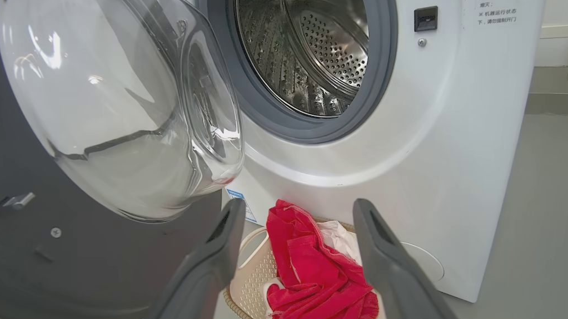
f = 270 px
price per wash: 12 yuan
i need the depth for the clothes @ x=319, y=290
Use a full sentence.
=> The depth of the clothes @ x=319, y=290 is 47.7 cm.
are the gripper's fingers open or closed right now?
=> they're open
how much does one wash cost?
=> one wash costs 12 yuan.
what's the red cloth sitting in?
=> a beige basket
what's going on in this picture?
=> a gripper is reaching toward a basket of red and white laundry in front of a white front-loading washing machine with its door open.
